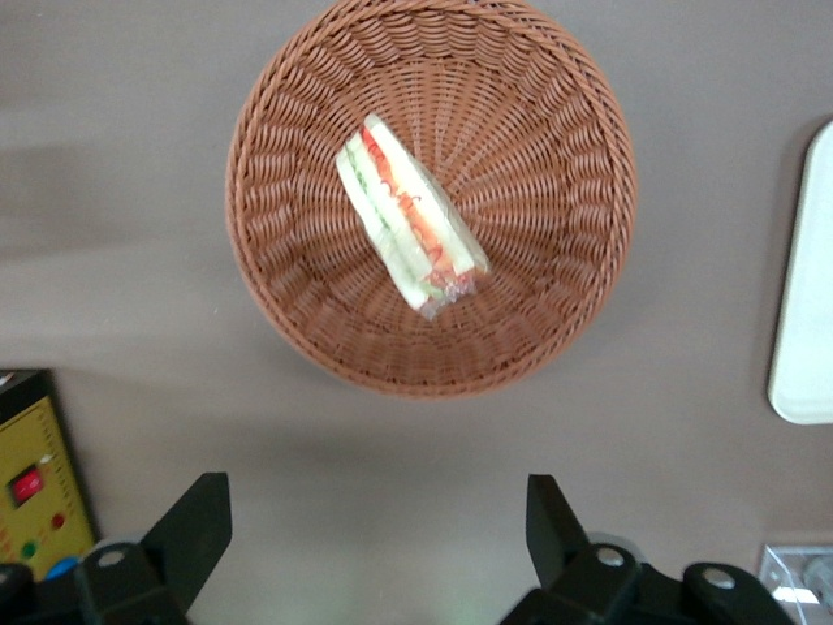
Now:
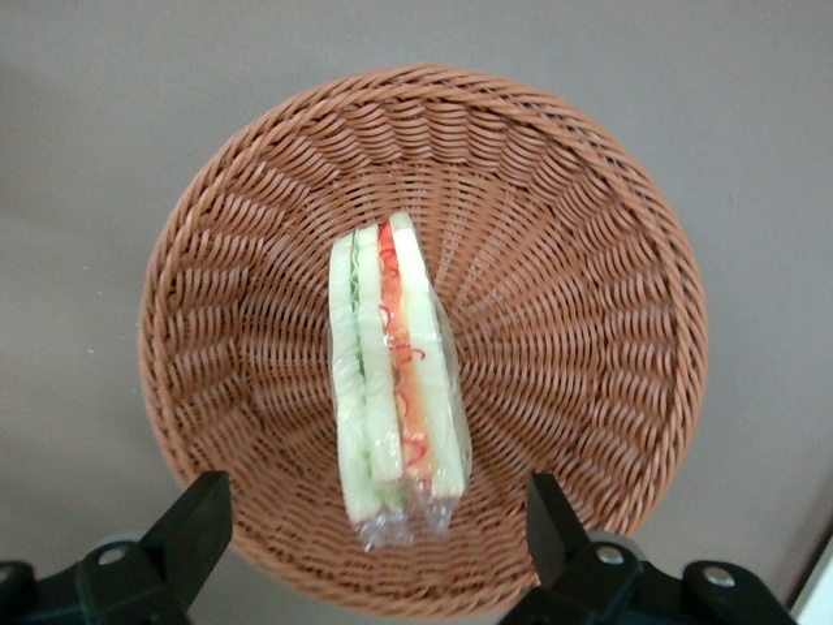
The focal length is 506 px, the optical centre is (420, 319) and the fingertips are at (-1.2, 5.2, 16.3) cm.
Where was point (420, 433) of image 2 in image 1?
[434, 242]
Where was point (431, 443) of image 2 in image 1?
[443, 244]
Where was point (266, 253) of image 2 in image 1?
[295, 189]
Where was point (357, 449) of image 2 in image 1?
[402, 269]
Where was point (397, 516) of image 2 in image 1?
[440, 296]
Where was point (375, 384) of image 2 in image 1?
[396, 228]
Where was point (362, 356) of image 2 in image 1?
[382, 217]
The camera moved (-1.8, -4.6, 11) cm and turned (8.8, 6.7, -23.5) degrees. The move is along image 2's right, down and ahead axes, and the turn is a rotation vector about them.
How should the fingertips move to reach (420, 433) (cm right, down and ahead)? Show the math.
In image 1: (434, 242)
Lens distortion: small
Corrected for the turn = (434, 242) rotated by (-8.8, -6.7, 23.5) degrees = (390, 318)
Parallax in y = 318 − 433 = -115 px
Pixels from centre = 318 − 319 = -1 px
Depth = (focal length × move down − pixels from centre × move ahead) ÷ parallax = (506 × (-4.6) − (-1) × 11) ÷ (-115) = (-2327.6 − (-11)) ÷ (-115) = -2316.6 ÷ (-115) = 20.1 cm
Right of the camera = (x − centre x) × depth ÷ focal length = (420 − 420) × 20.1 ÷ 506 = 0.0 cm
Down from the camera = (y − centre y) × depth ÷ focal length = (433 − 319) × 20.1 ÷ 506 = 4.5 cm
From the fingertips = (right, down, depth) − fingertips = (0.0, 4.5, 20.1) − (-1.2, 5.2, 16.3) = (1.2, -0.7, 3.8) cm
Would the fingertips close on that exact spot? no
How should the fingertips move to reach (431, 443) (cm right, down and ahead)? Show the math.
In image 1: (443, 244)
Lens distortion: small
Corrected for the turn = (443, 244) rotated by (-8.8, -6.7, 23.5) degrees = (397, 323)
Parallax in y = 323 − 443 = -120 px
Pixels from centre = 323 − 319 = 4 px
Depth = (focal length × move down − pixels from centre × move ahead) ÷ parallax = (506 × (-4.6) − 4 × 11) ÷ (-120) = (-2327.6 − 44) ÷ (-120) = -2371.6 ÷ (-120) = 19.8 cm
Right of the camera = (x − centre x) × depth ÷ focal length = (431 − 420) × 19.8 ÷ 506 = 0.4 cm
Down from the camera = (y − centre y) × depth ÷ focal length = (443 − 319) × 19.8 ÷ 506 = 4.9 cm
From the fingertips = (right, down, depth) − fingertips = (0.4, 4.9, 19.8) − (-1.2, 5.2, 16.3) = (1.6, -0.3, 3.5) cm
Would the fingertips close on that exact spot? no
